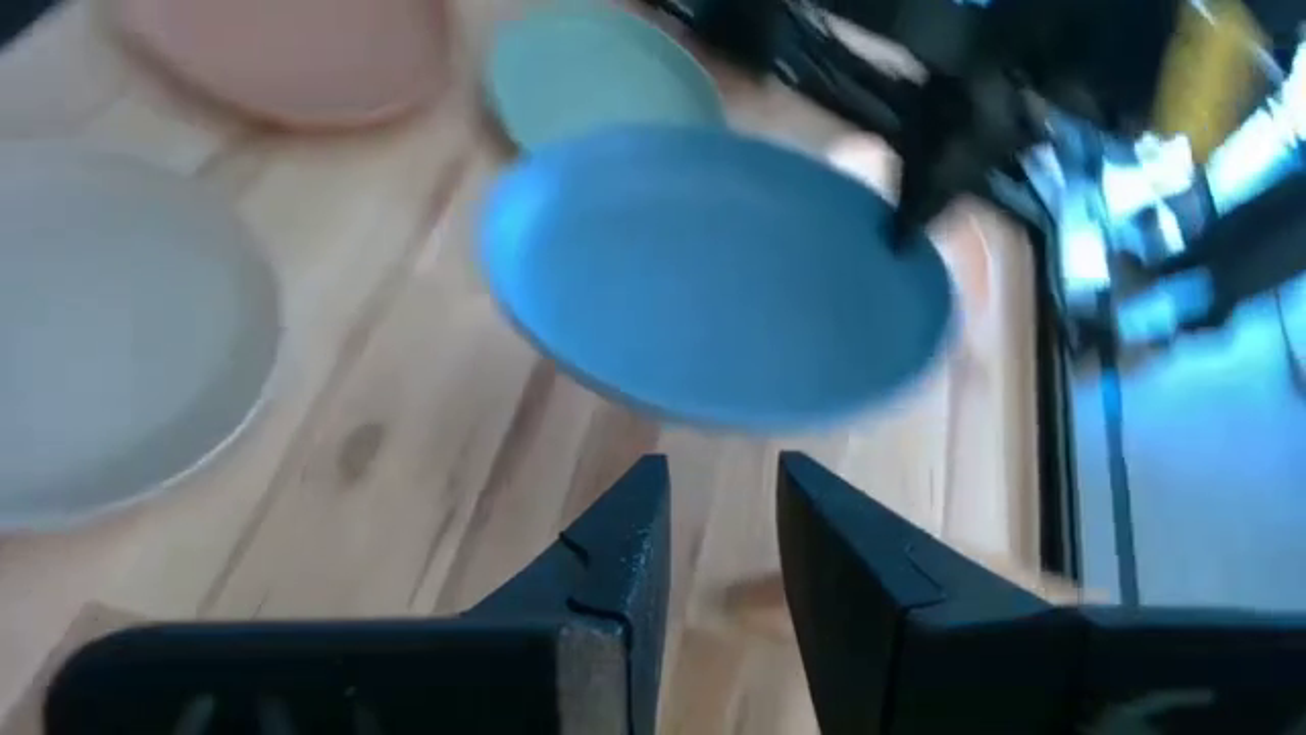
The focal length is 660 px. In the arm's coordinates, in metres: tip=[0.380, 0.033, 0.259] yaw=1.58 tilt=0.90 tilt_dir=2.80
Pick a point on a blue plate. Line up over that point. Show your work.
Blue plate: pixel (713, 276)
Where the gripper would land: (470, 630)
Error right in the image ≈ 0.063 m
Error up in the image ≈ 0.135 m
Image right, in the arm's axes = (cos(yaw), sin(yaw)) = (cos(1.58), sin(1.58)) = (-0.009, 1.000)
Image up, in the arm's axes = (-sin(yaw), cos(yaw)) = (-1.000, -0.009)
Move = error right * image right + error up * image up = 0.063 * (-0.009, 1.000) + 0.135 * (-1.000, -0.009) = (-0.136, 0.062) m
New position = tip + move = (0.380, 0.033) + (-0.136, 0.062) = (0.244, 0.095) m
Length of the move = sqrt((-0.136)^2 + 0.062^2) = 0.149 m
Lined up already (within 0.02 m)? 0.149 >= 0.02, so no
